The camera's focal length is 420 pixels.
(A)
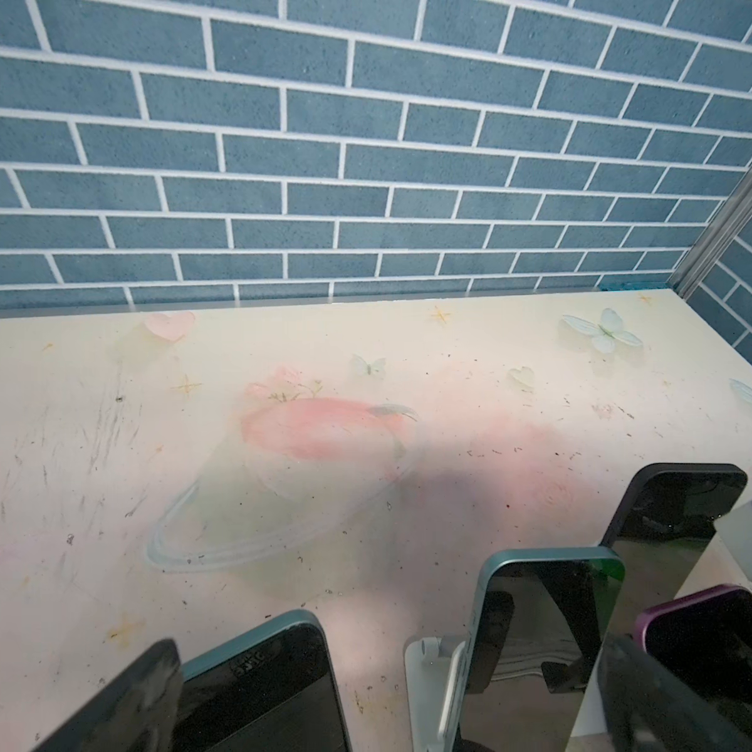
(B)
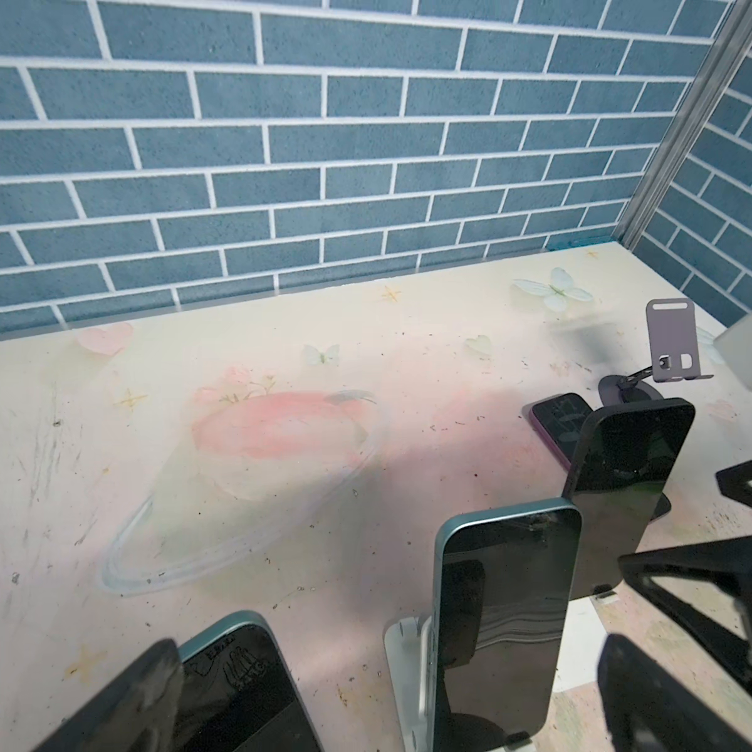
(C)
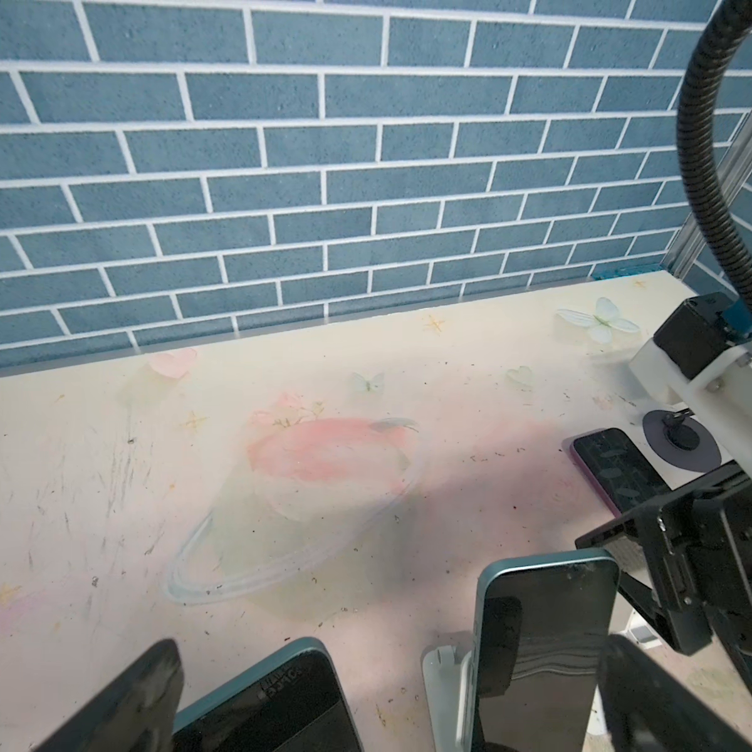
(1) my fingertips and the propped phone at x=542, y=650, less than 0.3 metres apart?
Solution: yes
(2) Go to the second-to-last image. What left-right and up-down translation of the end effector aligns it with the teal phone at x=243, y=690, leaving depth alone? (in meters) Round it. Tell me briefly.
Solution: 0.05 metres left and 0.06 metres down, roughly.
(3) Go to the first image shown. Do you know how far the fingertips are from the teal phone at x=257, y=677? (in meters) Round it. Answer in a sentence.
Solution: I'd put it at 0.08 metres.
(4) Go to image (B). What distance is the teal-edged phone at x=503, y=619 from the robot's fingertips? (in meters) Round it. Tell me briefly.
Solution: Close to 0.13 metres.
